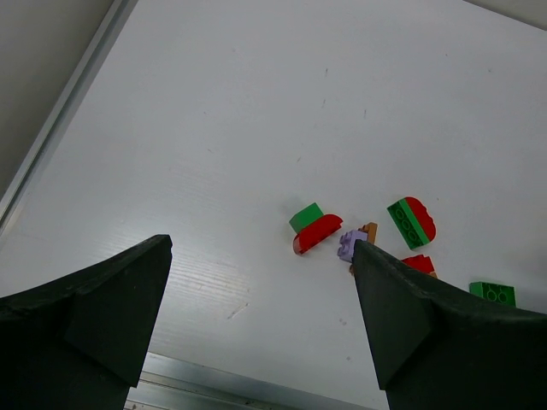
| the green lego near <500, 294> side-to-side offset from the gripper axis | Right: 29.1 cm. |
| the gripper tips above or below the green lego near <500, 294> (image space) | Above. |
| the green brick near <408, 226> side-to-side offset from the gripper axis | Right: 17.6 cm. |
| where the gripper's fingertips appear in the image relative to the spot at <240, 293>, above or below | Above. |
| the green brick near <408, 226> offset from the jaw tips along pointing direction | 17.0 cm. |
